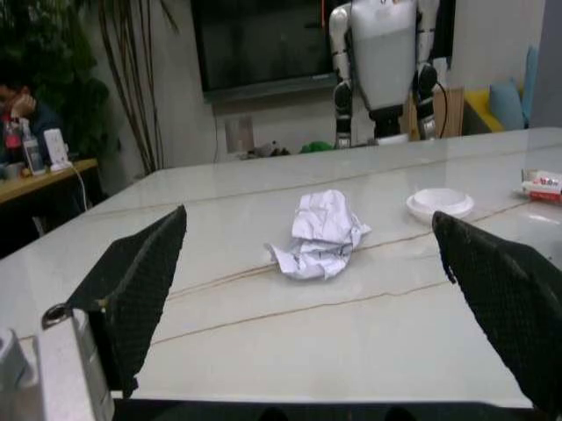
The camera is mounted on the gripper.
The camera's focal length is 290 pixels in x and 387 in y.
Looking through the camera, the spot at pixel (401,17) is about 0.885 metres away.
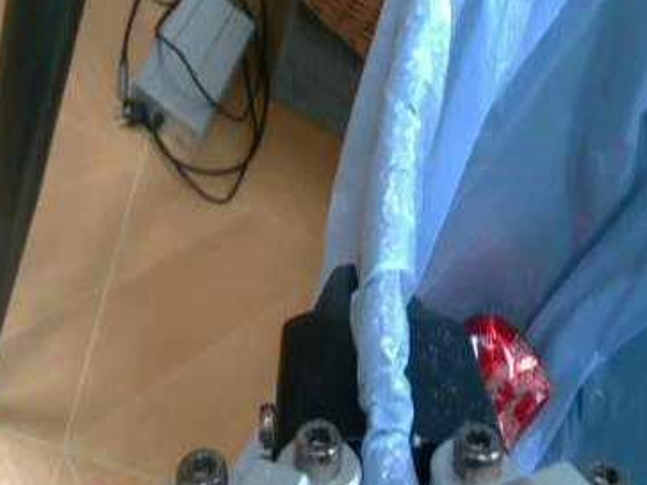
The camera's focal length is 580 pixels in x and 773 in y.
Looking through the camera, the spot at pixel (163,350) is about 0.883 metres away.
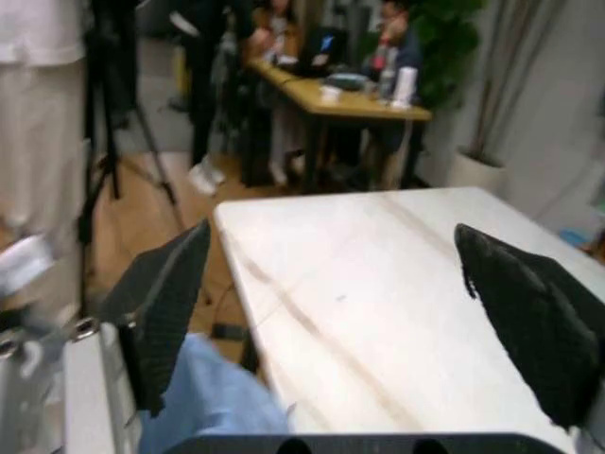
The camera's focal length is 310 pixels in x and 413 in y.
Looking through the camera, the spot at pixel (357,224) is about 0.613 metres away.
